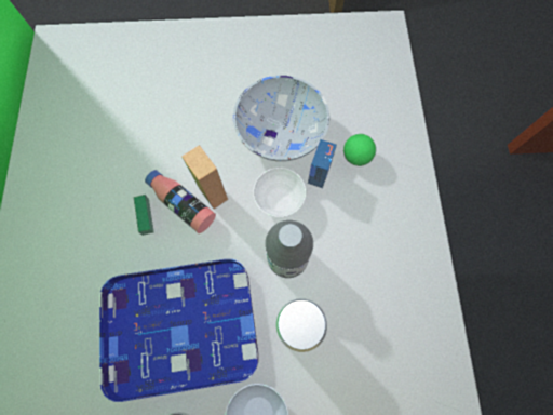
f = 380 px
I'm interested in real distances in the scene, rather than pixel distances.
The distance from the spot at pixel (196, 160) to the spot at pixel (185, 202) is 4 inches.
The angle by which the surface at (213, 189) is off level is 90 degrees.
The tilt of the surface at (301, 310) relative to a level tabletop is 0 degrees.
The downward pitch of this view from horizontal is 71 degrees.
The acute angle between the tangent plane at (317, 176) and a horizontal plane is 90 degrees.
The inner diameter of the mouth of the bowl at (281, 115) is 6 inches.
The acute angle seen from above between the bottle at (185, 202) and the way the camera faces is 49 degrees.
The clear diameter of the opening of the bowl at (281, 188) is 3 inches.
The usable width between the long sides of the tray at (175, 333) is 7 inches.
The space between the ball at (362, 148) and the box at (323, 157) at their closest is 1 inch.
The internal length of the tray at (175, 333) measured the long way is 9 inches.
